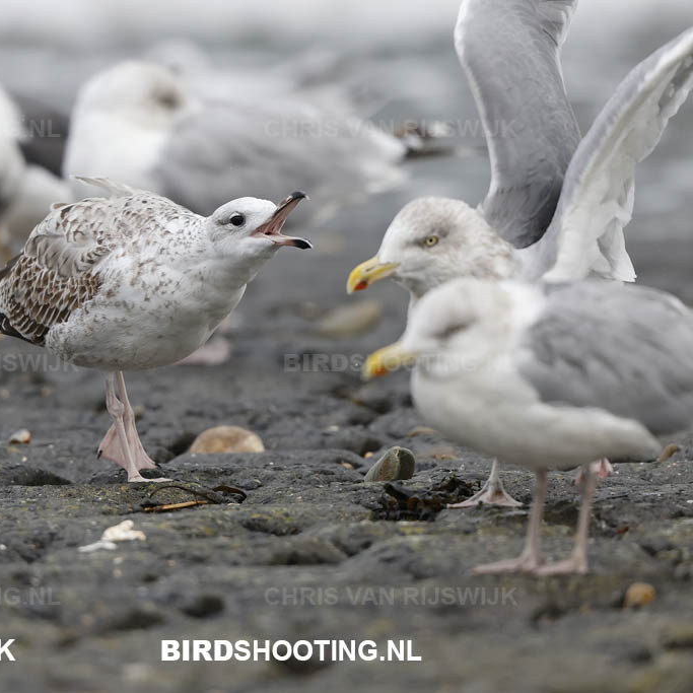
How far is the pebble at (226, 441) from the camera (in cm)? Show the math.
Opposite edges: (188, 449), (265, 448)
True size ≈ 35.3 cm
Apparent size = √((265 − 188)² + (449 − 448)²) = 77 px
Focal length ≈ 2620 px
Depth = focal length × true size ÷ apparent size = 2620 × 35.3 ÷ 77 = 1201.1 cm
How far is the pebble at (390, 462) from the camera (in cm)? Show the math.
Opposite edges: (366, 472), (414, 472)
True size ≈ 18.6 cm
Apparent size = 414 − 366 = 48 px
Depth = focal length × true size ÷ apparent size = 2620 × 18.6 ÷ 48 = 1015.3 cm
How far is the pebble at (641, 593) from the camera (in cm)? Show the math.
Opposite edges: (624, 595), (655, 595)
True size ≈ 8.0 cm
Apparent size = 655 − 624 = 31 px
Depth = focal length × true size ÷ apparent size = 2620 × 8.0 ÷ 31 = 676.1 cm
